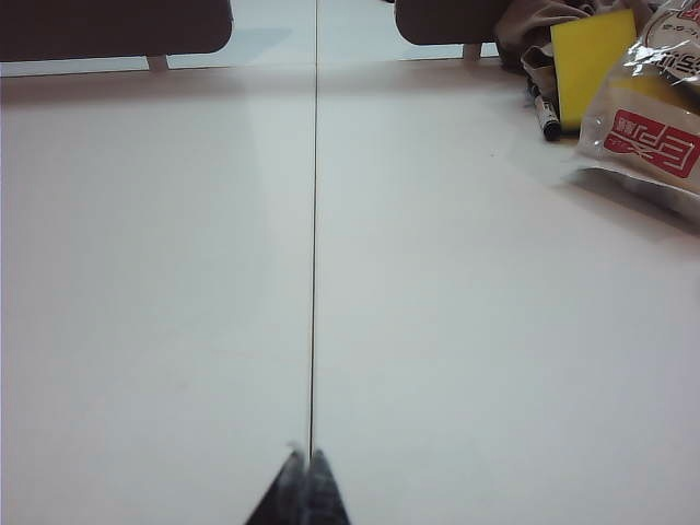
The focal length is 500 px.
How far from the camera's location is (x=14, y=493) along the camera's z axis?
20.6cm

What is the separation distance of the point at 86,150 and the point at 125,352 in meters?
0.276

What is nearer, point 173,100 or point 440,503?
point 440,503

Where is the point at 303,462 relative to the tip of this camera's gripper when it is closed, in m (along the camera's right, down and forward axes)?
(-0.014, 0.050, 0.119)

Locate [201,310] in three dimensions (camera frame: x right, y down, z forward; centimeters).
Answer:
(-9.0, 2.9, 29.2)

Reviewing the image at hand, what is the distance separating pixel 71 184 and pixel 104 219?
0.237 feet

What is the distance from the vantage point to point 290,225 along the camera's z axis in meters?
0.359

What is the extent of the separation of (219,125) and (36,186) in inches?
6.79

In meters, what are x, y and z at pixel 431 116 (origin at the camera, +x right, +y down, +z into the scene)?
(0.077, -0.149, 0.513)

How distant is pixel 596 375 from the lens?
25.0 cm

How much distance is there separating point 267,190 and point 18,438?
23.6 cm

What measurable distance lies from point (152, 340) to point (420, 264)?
166mm

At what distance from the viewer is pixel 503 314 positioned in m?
0.285

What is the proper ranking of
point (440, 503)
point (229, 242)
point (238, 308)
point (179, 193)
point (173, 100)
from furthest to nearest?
point (173, 100), point (179, 193), point (229, 242), point (238, 308), point (440, 503)

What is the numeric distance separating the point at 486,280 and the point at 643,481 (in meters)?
0.135

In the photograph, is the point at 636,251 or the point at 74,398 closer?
the point at 74,398

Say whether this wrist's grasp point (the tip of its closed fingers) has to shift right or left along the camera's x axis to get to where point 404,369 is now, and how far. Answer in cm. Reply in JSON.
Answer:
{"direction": "right", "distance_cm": 3.3}

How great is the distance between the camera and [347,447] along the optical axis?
8.66 inches

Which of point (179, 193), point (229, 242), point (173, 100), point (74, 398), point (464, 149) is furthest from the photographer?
point (173, 100)

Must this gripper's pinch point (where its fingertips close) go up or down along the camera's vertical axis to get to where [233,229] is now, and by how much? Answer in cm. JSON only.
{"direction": "up", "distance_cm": 6.0}

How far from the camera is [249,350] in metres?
0.266

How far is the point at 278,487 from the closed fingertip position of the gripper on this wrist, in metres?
0.115

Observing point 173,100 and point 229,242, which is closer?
point 229,242

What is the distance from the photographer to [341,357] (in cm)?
26.2

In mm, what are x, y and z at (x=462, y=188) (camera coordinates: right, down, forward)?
(85, -58, 399)

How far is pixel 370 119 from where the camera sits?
0.510 meters

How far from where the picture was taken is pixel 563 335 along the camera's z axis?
27.2 centimetres
